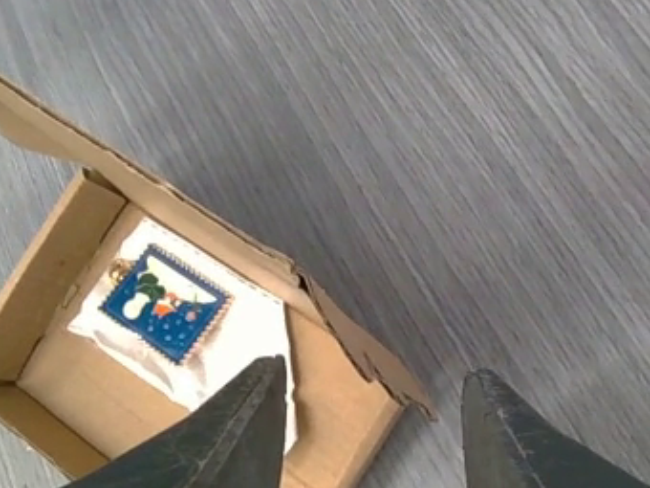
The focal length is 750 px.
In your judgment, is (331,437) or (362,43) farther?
(362,43)

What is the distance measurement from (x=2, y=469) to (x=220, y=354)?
0.351ft

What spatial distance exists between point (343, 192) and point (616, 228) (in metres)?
0.092

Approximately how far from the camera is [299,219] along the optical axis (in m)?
0.266

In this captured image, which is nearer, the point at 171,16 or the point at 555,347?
the point at 555,347

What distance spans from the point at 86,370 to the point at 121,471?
0.187 meters

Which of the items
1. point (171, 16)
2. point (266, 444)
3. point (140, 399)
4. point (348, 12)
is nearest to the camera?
point (266, 444)

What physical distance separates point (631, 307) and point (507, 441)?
5.23 inches

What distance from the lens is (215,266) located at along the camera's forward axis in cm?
25.9

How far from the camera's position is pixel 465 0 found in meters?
0.264

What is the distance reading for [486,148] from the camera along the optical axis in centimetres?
24.6

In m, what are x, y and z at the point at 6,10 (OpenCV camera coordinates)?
(-0.144, -0.106, 0.358)

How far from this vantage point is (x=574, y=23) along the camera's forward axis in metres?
0.245

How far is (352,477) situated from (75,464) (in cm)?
9.2

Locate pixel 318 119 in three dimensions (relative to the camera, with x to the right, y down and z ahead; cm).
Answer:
(-0.2, -4.5, 27.5)

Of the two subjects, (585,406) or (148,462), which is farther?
(585,406)

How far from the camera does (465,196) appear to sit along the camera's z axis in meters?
0.244

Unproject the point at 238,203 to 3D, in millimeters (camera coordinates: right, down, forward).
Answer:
(-31, -14, 278)

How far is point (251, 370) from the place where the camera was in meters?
0.140

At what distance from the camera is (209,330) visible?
0.252 meters

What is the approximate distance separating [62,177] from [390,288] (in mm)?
153

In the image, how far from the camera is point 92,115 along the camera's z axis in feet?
1.046

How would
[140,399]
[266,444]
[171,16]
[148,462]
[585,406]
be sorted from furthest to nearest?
[171,16], [140,399], [585,406], [266,444], [148,462]
